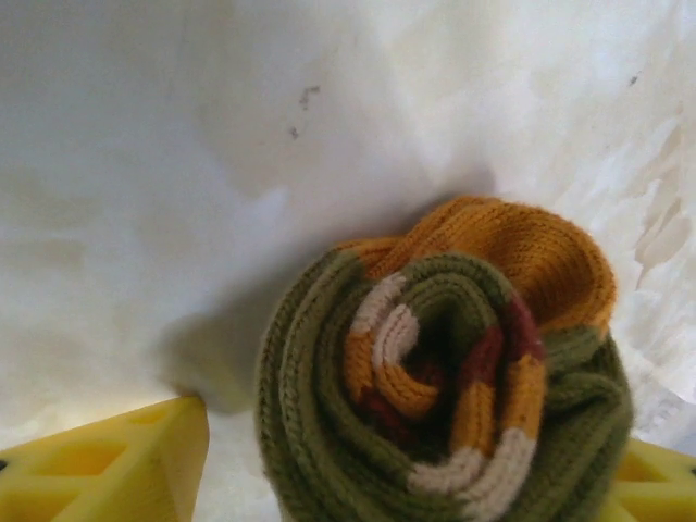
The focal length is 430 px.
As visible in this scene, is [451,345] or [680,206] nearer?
[451,345]

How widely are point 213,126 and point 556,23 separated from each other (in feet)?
0.211

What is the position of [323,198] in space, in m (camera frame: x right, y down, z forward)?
(-0.003, -0.012, 0.076)

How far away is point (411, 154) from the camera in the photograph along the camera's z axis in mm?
79

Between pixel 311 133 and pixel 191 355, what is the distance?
0.048m

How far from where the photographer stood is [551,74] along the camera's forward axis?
84 millimetres

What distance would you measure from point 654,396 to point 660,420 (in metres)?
0.111

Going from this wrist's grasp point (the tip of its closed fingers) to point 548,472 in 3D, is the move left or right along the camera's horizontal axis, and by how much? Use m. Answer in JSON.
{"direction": "right", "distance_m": 0.031}

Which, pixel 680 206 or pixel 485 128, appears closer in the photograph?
pixel 485 128

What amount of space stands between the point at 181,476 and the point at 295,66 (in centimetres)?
7.5

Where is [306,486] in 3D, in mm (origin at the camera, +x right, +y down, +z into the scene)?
(-5, 32, 62)

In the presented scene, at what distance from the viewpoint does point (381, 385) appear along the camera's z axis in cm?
6.9

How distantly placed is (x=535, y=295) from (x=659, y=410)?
381mm

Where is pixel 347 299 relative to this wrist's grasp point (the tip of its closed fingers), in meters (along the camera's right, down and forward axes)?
(0.000, -0.028, -0.016)

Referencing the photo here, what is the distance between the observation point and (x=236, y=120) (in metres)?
0.061

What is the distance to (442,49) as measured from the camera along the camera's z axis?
6.9 cm

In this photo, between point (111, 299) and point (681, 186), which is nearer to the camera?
point (111, 299)

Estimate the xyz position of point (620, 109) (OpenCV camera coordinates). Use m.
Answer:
(0.066, -0.037, 0.100)

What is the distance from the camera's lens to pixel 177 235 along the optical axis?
6.7cm

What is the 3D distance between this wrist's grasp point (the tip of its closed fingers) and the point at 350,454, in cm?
3.0

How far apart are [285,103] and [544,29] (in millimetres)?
51

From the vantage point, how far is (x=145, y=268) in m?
0.068

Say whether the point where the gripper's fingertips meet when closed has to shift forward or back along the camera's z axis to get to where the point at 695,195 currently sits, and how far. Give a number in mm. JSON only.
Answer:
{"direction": "forward", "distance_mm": 52}

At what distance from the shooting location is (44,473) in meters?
0.064

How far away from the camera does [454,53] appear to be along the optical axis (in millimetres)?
71
